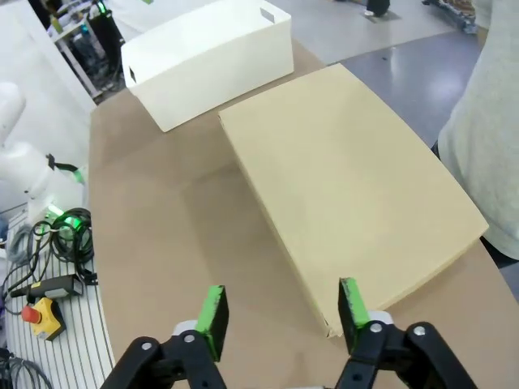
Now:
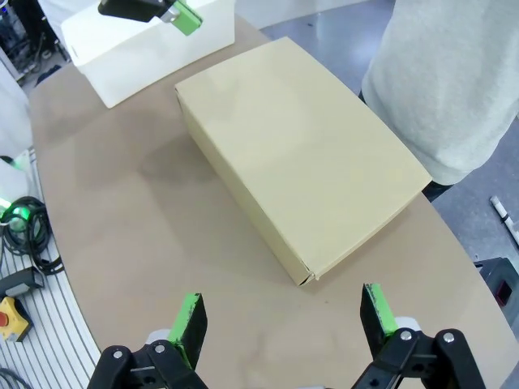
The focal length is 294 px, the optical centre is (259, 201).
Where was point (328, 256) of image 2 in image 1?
hidden
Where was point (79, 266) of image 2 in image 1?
[111, 278]
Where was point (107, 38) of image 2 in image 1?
[167, 63]
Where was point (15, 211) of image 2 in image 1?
[66, 220]
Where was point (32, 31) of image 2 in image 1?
[111, 51]
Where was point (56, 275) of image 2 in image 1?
[95, 287]
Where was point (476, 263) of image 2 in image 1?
out of view
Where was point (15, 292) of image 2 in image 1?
[53, 295]
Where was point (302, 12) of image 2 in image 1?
[376, 46]
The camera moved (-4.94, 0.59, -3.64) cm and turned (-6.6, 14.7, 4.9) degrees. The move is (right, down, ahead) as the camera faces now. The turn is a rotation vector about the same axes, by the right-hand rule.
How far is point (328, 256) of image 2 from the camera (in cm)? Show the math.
In image 1: hidden, so can't triangulate
Depth by eye ≈ 31.5 cm
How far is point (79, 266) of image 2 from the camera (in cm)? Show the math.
In image 1: (111, 278)
Lens distortion: too large to triangulate
Depth by eye ≈ 42.8 cm
